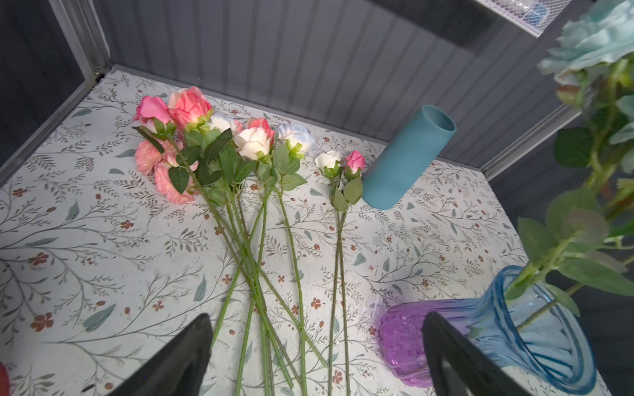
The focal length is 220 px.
In the real world, how wide is the matte teal cylinder? Tell me briefly. -> Somewhere near 3.3 in.
Of the pink rose @ [188, 105] and the pink ruffled bloom @ [355, 161], which sits deeper in the scene? Answer in a sentence. -> The pink ruffled bloom is deeper.
Which object lies further away from the lens, the matte teal cylinder or the vase @ [549, 349]? Tell me briefly. -> Farther: the matte teal cylinder
